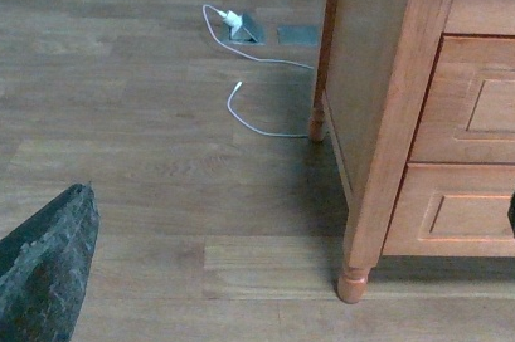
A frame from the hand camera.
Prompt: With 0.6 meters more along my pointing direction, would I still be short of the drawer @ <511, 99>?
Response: No

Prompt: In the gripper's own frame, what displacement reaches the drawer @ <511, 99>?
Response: Go 0.246 meters right, 0.166 meters down and 0.338 meters forward.

